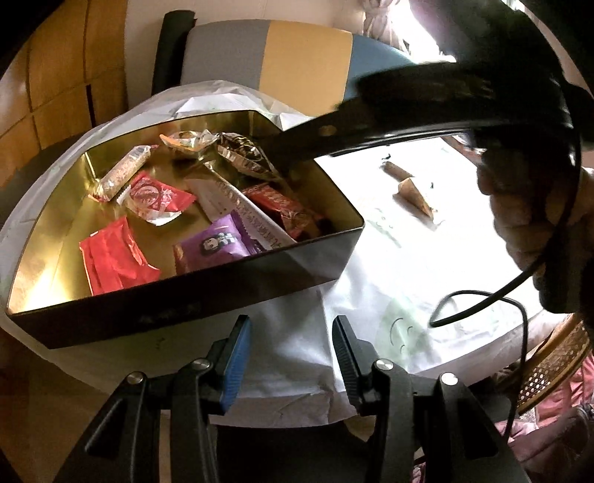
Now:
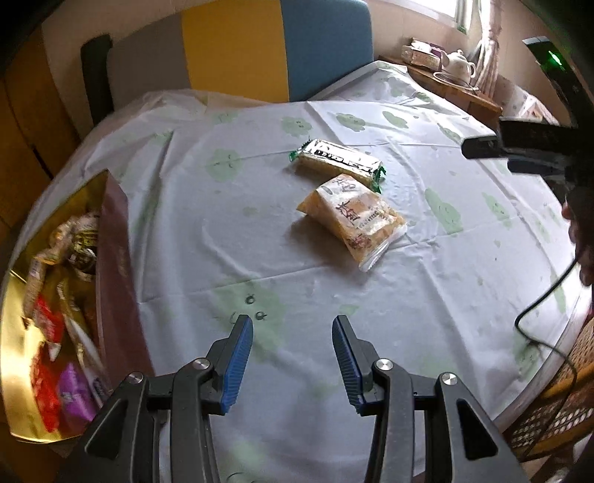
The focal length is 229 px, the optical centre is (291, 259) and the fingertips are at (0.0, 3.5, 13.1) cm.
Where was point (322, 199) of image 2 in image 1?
[413, 184]
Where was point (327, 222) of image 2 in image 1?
[413, 196]
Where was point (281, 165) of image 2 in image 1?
[375, 164]
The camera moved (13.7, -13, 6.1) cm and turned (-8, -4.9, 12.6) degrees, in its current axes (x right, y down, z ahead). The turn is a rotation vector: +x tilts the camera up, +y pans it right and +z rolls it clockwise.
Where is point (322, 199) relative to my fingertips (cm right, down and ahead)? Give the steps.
Same point in image 1: (413, 184)
Lens distortion: too large to triangulate
Depth by eye ~ 18.1 cm
Right of the camera = (x - centre x) * depth / focal length = (322 - 291) * 18.1 / 229 = 2.5 cm
Down from the camera = (y - centre y) * depth / focal length = (199 - 259) * 18.1 / 229 = -4.7 cm
From the fingertips = (right, down, depth) - fingertips = (2.5, -4.7, 18.1) - (0.0, 3.5, 13.1) = (2.5, -8.2, 5.0) cm
If I closed now, would that point be between the fingertips? no
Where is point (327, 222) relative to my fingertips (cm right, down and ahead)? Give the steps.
Same point in image 1: (413, 196)
Lens distortion: too large to triangulate
Depth by eye ~ 18.2 cm
Right of the camera = (x - centre x) * depth / focal length = (327 - 291) * 18.2 / 229 = 2.9 cm
Down from the camera = (y - centre y) * depth / focal length = (222 - 259) * 18.2 / 229 = -2.9 cm
From the fingertips = (right, down, depth) - fingertips = (2.9, -2.9, 18.2) - (0.0, 3.5, 13.1) = (2.9, -6.4, 5.1) cm
If I closed now, would that point be between the fingertips? no
